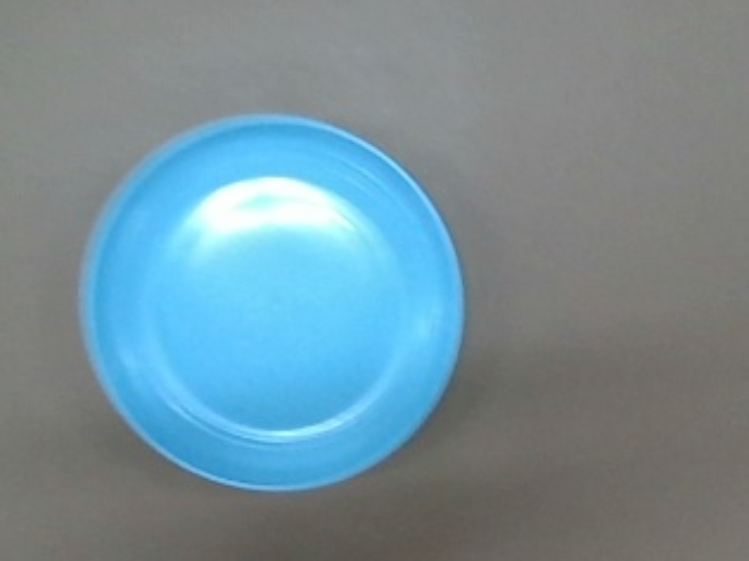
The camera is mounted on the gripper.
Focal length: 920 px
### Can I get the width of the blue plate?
19.8 centimetres

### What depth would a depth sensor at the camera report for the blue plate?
49.6 centimetres

